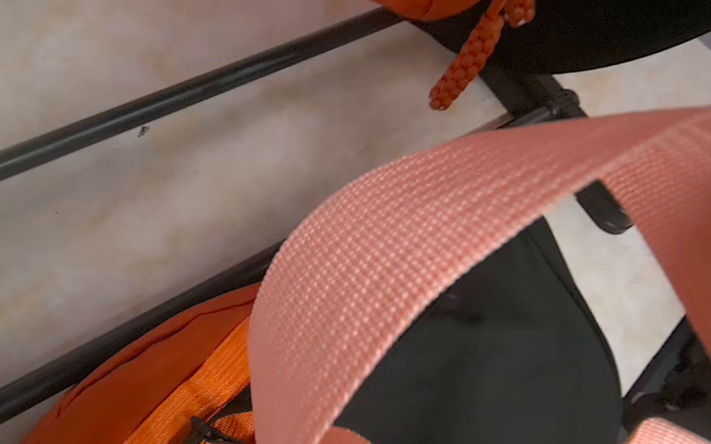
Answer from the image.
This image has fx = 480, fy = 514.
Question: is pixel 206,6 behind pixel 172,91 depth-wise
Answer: yes

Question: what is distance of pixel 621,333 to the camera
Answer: ~16.6 inches

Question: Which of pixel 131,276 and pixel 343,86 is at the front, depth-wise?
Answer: pixel 131,276

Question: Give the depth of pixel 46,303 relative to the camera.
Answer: ~12.9 inches

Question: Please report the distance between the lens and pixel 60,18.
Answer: ~17.3 inches

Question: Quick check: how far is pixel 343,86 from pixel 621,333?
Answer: ~12.4 inches

